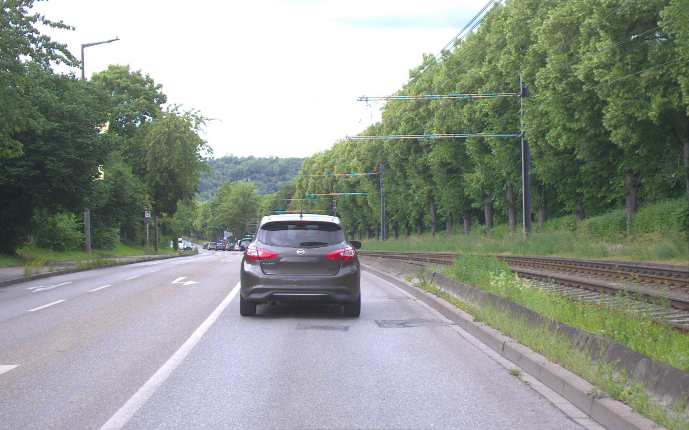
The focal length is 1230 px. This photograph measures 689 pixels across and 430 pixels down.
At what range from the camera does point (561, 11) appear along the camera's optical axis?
49.4 meters

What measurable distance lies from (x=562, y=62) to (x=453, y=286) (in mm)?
31745

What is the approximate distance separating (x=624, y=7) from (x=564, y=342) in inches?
1221

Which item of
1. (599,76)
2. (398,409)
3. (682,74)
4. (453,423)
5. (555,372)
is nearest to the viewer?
(453,423)

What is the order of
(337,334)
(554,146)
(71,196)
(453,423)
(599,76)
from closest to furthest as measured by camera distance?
(453,423) → (337,334) → (599,76) → (71,196) → (554,146)

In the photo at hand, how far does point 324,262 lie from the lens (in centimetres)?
1698

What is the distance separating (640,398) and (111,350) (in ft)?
21.6

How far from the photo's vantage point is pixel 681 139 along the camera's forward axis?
42697mm

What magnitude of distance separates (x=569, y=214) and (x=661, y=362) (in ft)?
191

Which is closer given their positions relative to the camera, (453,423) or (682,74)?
(453,423)

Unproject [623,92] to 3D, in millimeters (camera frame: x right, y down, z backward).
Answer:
(9861, -4117, -43049)

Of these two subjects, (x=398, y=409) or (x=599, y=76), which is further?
(x=599, y=76)

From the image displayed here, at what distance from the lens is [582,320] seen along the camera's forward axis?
13096mm

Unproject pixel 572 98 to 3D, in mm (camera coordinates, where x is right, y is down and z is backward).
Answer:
(9250, -4501, -49444)

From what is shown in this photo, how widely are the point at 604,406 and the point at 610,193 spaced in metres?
48.0

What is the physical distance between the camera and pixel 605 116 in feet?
159

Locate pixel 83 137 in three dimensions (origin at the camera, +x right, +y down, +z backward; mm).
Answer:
(-9856, -2778, -46857)

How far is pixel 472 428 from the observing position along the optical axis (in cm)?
870

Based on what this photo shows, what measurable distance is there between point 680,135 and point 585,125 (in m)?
5.76

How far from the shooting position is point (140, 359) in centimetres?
1238

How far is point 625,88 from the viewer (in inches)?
1684

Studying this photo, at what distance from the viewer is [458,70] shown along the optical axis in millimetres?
73622

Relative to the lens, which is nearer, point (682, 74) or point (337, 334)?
point (337, 334)
